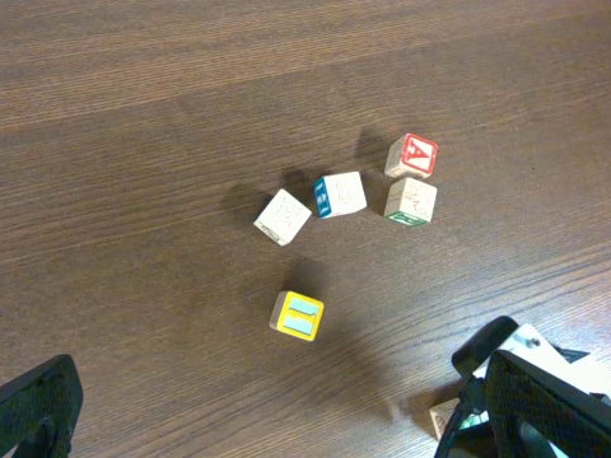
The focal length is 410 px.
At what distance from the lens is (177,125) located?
336 millimetres

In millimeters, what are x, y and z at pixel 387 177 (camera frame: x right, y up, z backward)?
(74, 47, -381)

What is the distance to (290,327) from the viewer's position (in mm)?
305

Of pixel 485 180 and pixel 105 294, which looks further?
pixel 485 180

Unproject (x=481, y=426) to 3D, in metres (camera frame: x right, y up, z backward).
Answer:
(0.120, -0.135, -0.286)

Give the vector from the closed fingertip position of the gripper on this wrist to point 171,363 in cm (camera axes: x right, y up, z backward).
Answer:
(-9.5, -6.7, -21.0)

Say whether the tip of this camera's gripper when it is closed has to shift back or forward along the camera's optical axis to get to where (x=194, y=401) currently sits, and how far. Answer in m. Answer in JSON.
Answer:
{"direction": "forward", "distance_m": 0.210}

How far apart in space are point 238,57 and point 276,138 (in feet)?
0.261

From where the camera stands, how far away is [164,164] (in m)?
0.328

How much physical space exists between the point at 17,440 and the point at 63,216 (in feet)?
0.883

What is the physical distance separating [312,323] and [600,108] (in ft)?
1.343

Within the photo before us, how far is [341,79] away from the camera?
1.263 feet

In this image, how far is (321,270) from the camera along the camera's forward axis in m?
0.349

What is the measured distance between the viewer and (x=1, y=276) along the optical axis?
28.4 centimetres

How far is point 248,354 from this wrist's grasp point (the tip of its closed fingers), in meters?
0.239

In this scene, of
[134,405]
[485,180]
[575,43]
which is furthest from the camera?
[575,43]

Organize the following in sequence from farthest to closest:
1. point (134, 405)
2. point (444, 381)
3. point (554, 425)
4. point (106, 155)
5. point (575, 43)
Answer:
1. point (575, 43)
2. point (444, 381)
3. point (106, 155)
4. point (134, 405)
5. point (554, 425)

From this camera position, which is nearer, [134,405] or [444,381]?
[134,405]

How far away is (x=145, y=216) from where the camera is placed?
317 millimetres

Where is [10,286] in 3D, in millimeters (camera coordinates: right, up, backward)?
(-212, -42, -284)

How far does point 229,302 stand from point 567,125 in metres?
0.397

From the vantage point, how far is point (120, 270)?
306 mm

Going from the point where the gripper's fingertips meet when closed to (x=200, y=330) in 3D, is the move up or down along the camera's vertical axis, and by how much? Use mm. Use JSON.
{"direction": "down", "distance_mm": 44}

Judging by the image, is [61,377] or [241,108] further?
[241,108]

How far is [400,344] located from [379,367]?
0.027 meters

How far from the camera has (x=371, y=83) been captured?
1.289ft

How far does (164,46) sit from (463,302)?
0.346 m
